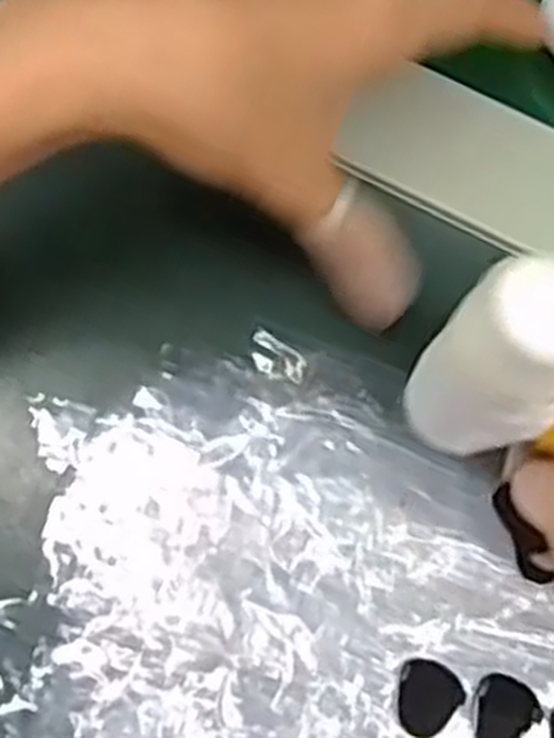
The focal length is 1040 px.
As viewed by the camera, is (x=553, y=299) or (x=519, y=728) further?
(x=519, y=728)

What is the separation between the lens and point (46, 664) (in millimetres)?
272

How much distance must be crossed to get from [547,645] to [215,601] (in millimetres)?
84

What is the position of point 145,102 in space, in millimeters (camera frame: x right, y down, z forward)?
(-28, -56, 213)

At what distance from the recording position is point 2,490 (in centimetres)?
28.3

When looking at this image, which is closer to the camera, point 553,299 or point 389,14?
point 553,299

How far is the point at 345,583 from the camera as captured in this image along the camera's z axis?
27.4cm

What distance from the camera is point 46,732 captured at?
0.884 feet

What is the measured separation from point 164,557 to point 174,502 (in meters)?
0.014

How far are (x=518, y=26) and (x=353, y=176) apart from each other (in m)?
0.069

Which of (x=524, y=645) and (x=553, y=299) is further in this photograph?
(x=524, y=645)

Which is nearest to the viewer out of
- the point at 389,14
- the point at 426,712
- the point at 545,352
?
the point at 545,352

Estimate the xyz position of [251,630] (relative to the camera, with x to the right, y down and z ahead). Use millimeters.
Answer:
(-7, 65, 270)

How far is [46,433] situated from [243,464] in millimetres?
55

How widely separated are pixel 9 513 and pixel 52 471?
15mm

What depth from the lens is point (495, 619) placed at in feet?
0.897

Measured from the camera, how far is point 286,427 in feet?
0.928

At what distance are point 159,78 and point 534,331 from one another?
92 millimetres

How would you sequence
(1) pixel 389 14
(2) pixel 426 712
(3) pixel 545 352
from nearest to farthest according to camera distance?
(3) pixel 545 352
(1) pixel 389 14
(2) pixel 426 712

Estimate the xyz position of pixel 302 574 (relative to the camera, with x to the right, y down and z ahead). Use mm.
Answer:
(7, 52, 274)

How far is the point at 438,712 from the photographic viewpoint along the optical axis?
0.265 metres

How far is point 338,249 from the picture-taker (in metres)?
0.261

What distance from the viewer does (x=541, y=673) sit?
0.269m
